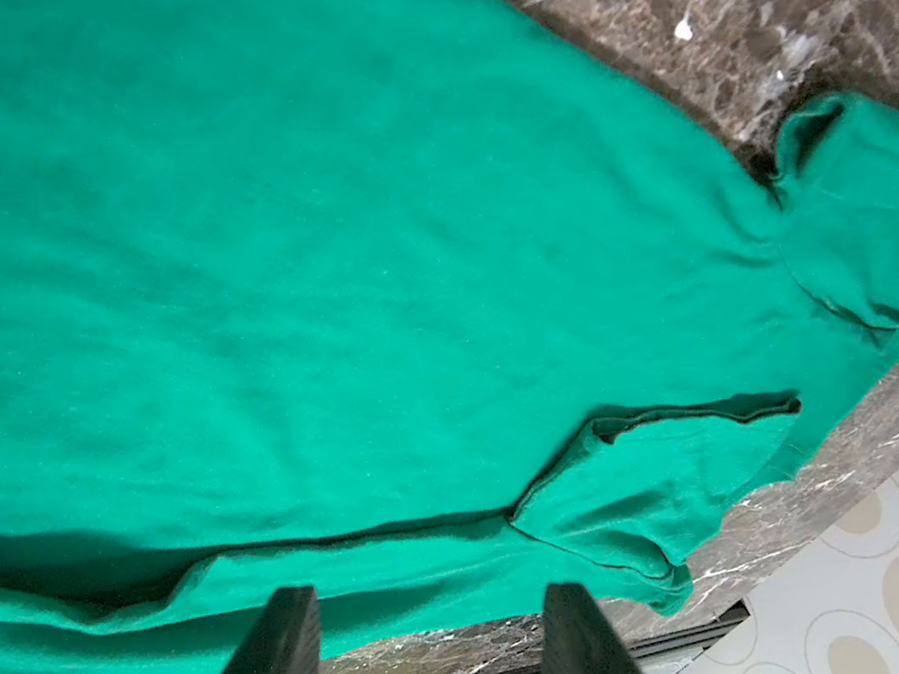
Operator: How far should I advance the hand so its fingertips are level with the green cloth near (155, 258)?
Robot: Approximately 7.9 cm
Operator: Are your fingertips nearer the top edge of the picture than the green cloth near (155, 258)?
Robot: No
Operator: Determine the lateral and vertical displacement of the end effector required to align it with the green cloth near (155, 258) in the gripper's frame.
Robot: 7.3 cm left, then 2.4 cm up
